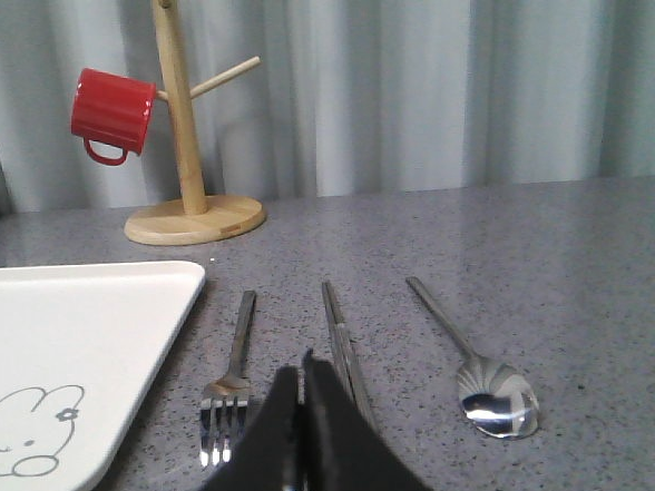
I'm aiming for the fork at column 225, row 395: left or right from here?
left
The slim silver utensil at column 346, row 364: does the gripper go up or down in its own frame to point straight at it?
down
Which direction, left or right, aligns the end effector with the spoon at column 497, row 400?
right
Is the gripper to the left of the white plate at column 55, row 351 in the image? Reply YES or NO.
NO
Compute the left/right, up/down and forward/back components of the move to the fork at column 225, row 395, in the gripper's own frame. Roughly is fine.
38 millimetres left; 87 millimetres down; 128 millimetres forward
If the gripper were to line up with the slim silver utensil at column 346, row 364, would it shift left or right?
right
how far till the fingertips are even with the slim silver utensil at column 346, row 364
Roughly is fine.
175 millimetres
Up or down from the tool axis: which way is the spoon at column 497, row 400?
down
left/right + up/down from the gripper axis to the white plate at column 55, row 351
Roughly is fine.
158 millimetres left; 111 millimetres down
